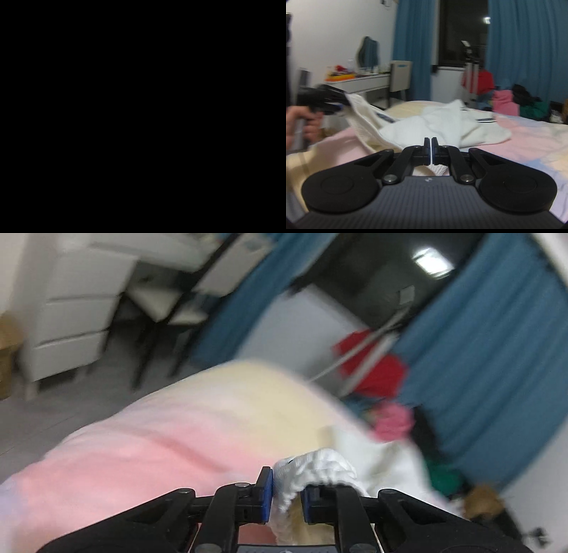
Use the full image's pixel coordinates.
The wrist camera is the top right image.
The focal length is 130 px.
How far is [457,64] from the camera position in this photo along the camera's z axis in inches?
72.35

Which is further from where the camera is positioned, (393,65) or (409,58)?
(409,58)

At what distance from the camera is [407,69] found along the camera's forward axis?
1.539 m

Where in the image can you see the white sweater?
(427,123)

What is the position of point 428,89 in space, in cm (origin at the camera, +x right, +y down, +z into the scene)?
(-2.8, -33.3, 198.9)

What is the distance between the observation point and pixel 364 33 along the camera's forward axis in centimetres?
148.0

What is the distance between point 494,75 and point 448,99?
0.788 metres

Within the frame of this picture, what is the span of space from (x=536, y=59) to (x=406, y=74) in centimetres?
173.1

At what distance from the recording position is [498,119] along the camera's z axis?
59.5cm

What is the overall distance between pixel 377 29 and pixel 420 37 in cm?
69.9

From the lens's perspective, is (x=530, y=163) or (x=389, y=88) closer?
(x=530, y=163)

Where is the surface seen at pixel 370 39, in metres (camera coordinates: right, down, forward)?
(-0.871, -1.038, 1.573)

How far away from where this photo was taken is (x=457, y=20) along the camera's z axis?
5.438ft

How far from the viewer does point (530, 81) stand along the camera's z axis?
1317 mm

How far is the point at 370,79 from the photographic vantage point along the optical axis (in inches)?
53.21

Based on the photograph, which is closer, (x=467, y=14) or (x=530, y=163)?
(x=530, y=163)

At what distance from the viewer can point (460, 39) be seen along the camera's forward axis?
174.0 cm

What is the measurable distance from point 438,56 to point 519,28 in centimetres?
134.4
